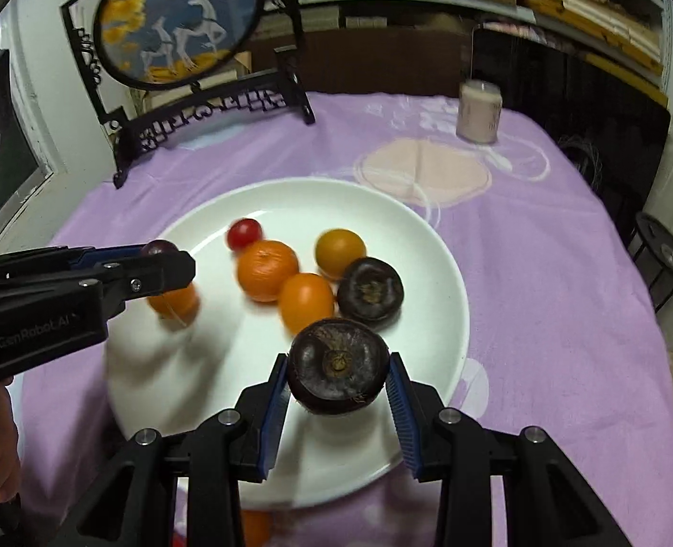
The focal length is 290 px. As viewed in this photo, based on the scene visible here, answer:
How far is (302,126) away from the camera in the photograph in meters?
0.448

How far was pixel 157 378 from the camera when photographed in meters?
0.173

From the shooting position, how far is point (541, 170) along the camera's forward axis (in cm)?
31.0

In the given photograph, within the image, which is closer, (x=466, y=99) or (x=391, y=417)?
(x=391, y=417)

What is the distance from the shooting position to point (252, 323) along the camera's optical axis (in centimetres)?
20.1

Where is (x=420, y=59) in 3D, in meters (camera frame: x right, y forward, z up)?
(0.304, 0.837, 0.795)

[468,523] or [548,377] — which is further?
[548,377]

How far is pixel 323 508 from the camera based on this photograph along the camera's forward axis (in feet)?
0.405

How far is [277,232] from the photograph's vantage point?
0.837ft

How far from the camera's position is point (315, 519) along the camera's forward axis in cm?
11.9

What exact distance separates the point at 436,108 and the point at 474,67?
61.8 cm

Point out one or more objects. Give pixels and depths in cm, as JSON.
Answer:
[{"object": "dark brown wrinkled fruit", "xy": [338, 371], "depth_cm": 10.5}]

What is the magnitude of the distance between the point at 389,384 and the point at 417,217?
0.144 meters

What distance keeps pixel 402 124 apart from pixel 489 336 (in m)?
0.376

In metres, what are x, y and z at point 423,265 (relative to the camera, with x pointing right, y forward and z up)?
(0.061, 0.201, 0.006)

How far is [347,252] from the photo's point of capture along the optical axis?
0.195m

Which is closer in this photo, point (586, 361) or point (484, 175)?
point (586, 361)

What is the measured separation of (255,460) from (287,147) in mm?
411
